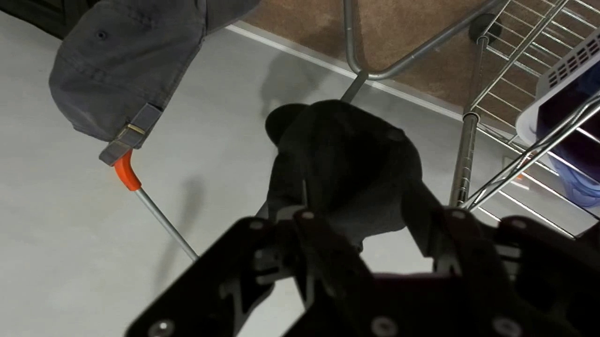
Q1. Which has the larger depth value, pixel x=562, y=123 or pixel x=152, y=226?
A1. pixel x=152, y=226

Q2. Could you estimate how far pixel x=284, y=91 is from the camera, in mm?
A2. approx. 1157 mm

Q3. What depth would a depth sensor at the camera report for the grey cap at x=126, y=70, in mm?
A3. approx. 318 mm

